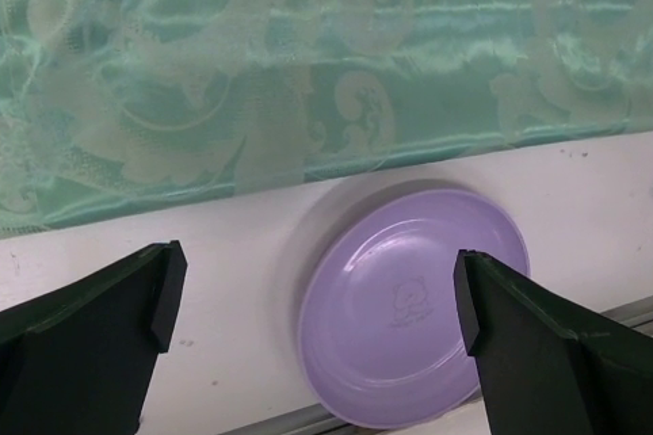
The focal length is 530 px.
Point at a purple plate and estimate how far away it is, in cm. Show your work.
Pixel: (386, 363)
Edges: (356, 424), (456, 190)
Size in pixels = √((456 - 356)² + (424 - 190)²) = 254 px
Physical size ≈ 19.5 cm
Distance = focal length × physical size / size in pixels = 530 × 19.5 / 254 = 40.7 cm
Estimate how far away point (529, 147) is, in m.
0.413
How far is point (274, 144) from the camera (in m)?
0.335
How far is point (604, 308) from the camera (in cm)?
52.0
